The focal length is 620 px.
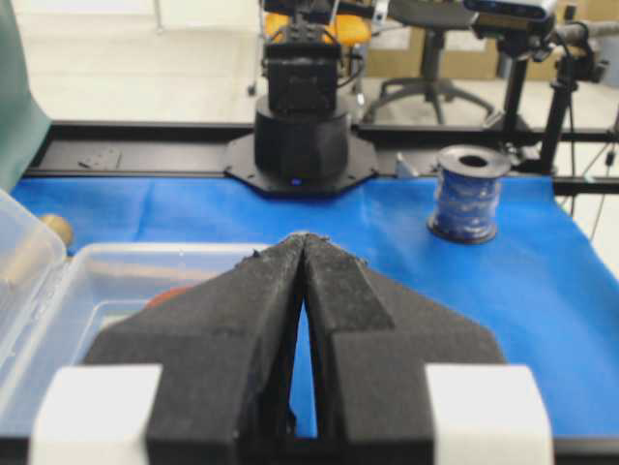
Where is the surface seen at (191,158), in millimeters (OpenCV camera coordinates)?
(-144, -95, 831)

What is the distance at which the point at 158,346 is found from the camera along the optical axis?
6.3cm

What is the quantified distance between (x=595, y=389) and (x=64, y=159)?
82.5 centimetres

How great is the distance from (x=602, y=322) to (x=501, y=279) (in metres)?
0.026

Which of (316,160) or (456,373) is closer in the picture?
(456,373)

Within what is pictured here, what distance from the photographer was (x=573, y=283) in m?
0.572

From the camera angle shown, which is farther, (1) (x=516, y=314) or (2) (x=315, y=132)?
(2) (x=315, y=132)

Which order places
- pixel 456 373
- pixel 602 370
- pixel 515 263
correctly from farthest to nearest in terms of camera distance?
pixel 515 263 > pixel 602 370 > pixel 456 373

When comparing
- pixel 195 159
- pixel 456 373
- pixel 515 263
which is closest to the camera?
pixel 456 373

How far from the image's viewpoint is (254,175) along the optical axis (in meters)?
0.739

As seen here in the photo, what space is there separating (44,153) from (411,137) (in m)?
0.506

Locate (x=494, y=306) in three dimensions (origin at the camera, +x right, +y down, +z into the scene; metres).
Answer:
(0.037, 0.015, 0.117)

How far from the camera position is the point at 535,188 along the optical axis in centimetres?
73.3

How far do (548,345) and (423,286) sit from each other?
0.483 metres

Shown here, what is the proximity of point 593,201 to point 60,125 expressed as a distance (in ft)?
2.384

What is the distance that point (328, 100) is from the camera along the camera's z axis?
676 mm

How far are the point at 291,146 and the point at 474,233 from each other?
0.221m

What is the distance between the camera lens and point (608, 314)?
0.100 metres

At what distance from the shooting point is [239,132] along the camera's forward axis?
0.871 m

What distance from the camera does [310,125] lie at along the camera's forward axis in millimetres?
682

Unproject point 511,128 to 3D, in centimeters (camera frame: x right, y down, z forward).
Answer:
(29.3, -13.8, 84.7)

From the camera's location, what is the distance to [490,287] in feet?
0.389

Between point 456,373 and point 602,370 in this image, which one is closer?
point 456,373
